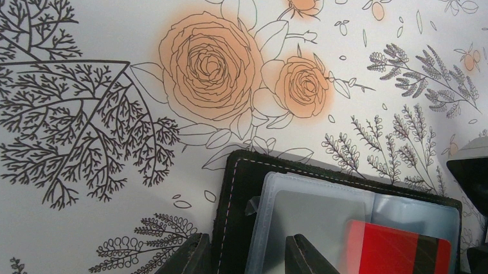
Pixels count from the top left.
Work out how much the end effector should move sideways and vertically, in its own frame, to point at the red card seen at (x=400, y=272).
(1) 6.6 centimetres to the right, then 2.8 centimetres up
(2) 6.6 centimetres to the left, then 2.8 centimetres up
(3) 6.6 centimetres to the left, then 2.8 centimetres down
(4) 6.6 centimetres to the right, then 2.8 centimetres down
4
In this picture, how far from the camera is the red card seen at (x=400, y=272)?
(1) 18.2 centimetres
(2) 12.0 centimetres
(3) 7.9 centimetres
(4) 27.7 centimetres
2
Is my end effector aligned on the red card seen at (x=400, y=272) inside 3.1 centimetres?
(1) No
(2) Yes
1
